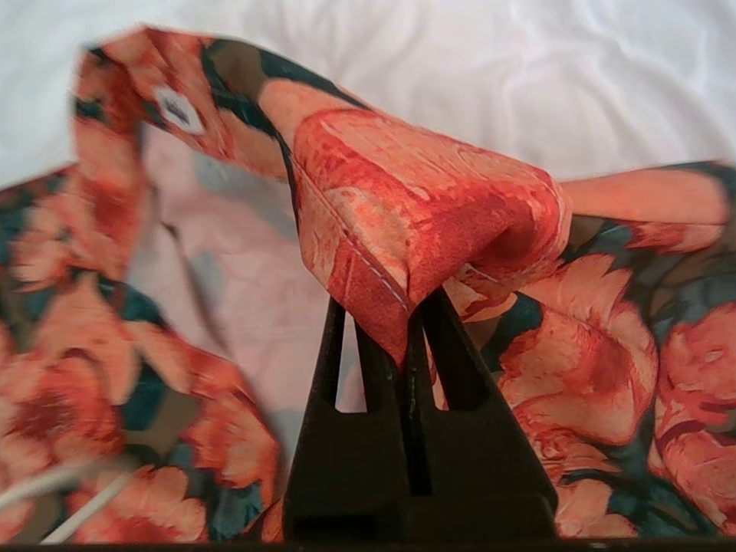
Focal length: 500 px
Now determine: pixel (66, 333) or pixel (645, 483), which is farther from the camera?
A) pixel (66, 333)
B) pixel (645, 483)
A
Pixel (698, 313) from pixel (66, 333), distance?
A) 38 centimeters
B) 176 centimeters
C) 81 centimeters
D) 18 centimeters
A
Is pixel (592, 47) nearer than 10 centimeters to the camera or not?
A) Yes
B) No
B
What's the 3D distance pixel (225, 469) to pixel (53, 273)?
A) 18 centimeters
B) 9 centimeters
A
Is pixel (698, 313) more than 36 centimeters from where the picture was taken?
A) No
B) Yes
A
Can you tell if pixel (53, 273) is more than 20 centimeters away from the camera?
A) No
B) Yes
B
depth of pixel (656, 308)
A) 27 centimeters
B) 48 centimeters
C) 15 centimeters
A
